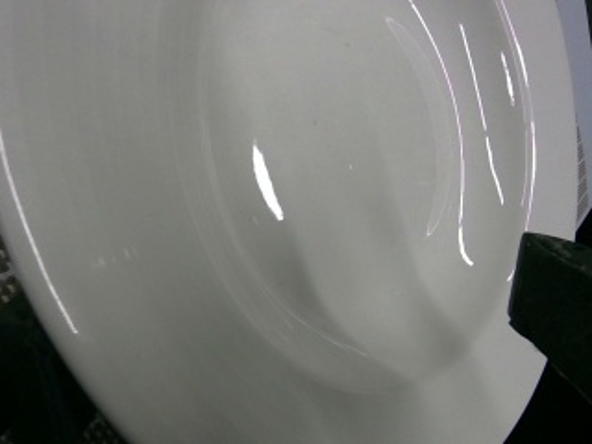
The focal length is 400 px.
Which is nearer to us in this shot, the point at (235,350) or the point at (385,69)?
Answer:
Out of the point at (235,350) and the point at (385,69), closest to the camera is the point at (235,350).
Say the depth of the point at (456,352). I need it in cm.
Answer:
The z-distance from the camera to the point at (456,352) is 13.6 centimeters.
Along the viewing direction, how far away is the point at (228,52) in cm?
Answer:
From the viewpoint of this photo, the point at (228,52) is 10.2 centimeters away.
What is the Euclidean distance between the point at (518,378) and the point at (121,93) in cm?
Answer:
Between the point at (518,378) and the point at (121,93), the distance is 15.3 centimeters.
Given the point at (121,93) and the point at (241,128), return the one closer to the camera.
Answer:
Of the point at (121,93) and the point at (241,128), the one in front from the camera's view is the point at (121,93).
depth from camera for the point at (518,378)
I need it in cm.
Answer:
The camera sees the point at (518,378) at a depth of 14.2 centimeters.
